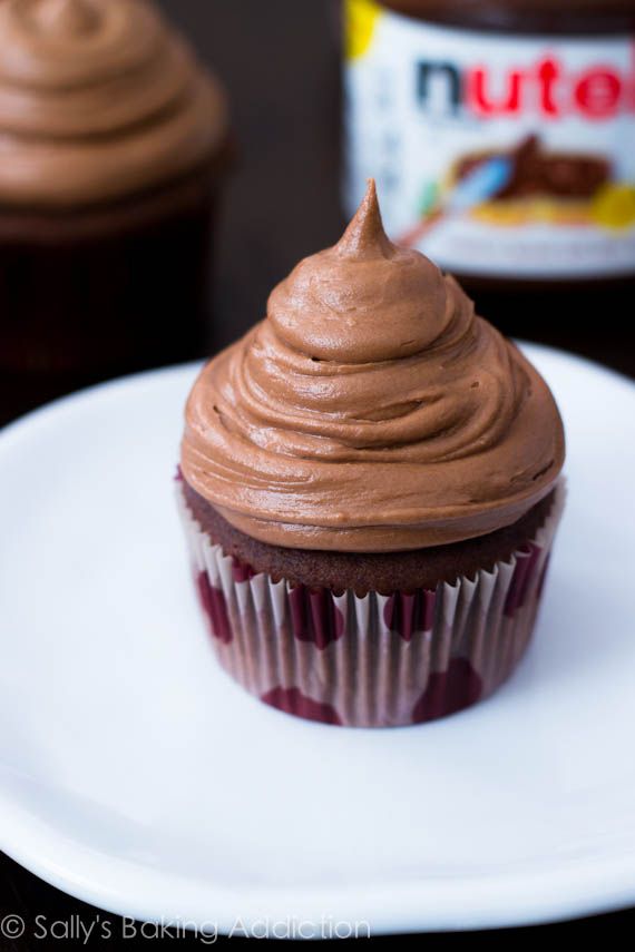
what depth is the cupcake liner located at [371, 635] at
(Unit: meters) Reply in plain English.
As far as I can tell, the cupcake liner located at [371, 635] is 0.370 meters from the camera.

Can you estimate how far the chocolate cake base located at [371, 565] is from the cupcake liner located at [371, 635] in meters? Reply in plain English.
The distance of the cupcake liner located at [371, 635] from the chocolate cake base located at [371, 565] is about 0.017 meters.

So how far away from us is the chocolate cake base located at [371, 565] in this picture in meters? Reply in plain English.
As far as I can tell, the chocolate cake base located at [371, 565] is 0.359 meters from the camera.

